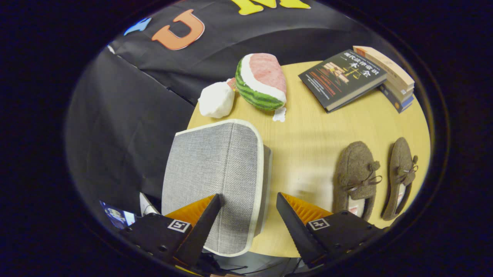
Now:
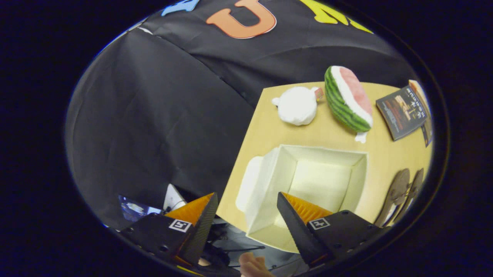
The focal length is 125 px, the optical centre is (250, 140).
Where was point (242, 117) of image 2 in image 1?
hidden
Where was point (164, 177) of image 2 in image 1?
[134, 186]
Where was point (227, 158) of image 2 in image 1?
hidden
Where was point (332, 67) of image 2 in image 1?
[246, 56]
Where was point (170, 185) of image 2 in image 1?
[141, 193]
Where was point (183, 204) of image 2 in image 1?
[151, 207]
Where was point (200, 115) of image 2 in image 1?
[153, 124]
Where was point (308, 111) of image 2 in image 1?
[219, 102]
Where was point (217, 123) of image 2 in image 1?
[168, 129]
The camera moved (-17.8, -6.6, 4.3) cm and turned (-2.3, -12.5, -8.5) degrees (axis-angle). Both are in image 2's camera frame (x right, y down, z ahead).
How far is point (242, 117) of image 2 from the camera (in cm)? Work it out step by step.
In image 1: hidden, so can't triangulate
Depth by eye ≈ 98.0 cm
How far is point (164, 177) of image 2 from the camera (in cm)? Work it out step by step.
In image 1: (134, 186)
Lens distortion: too large to triangulate
Depth by eye ≈ 71.8 cm
